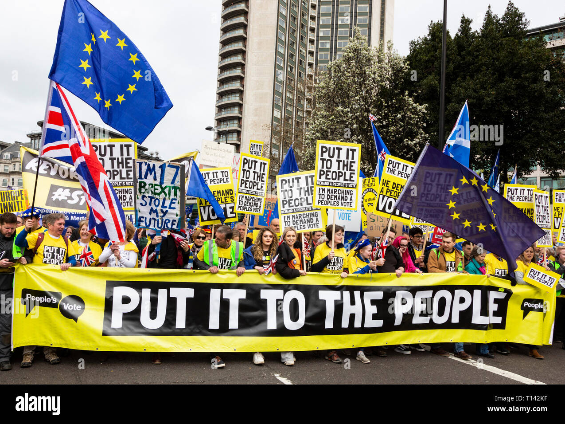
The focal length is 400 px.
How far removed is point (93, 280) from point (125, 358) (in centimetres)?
116

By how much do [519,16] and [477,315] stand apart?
2112cm

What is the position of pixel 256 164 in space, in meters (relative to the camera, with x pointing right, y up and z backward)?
(-0.62, 1.13, -9.41)

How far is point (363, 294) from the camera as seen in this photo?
5.96m

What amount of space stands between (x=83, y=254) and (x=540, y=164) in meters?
21.8

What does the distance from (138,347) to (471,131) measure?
1971cm

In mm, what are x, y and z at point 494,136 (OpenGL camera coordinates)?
(10483, 3717, -19622)

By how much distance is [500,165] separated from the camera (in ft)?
67.8

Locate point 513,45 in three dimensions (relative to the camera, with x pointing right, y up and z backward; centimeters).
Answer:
(1121, 804, -1922)

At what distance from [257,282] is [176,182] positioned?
1.94 metres

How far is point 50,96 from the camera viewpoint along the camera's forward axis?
5.17 m

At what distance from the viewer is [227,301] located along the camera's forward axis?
17.9ft

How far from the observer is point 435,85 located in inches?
790

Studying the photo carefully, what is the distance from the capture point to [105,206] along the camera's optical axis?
519 centimetres

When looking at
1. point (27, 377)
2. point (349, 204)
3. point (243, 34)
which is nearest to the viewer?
point (27, 377)

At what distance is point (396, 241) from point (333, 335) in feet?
7.94

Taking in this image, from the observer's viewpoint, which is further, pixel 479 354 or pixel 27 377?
pixel 479 354

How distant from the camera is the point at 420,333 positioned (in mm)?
6186

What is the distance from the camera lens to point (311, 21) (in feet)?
254

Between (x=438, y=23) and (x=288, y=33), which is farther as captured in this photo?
(x=288, y=33)

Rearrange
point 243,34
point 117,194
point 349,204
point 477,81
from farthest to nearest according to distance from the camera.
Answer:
point 243,34 → point 477,81 → point 349,204 → point 117,194

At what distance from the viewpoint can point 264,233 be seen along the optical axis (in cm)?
650

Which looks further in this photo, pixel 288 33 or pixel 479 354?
pixel 288 33
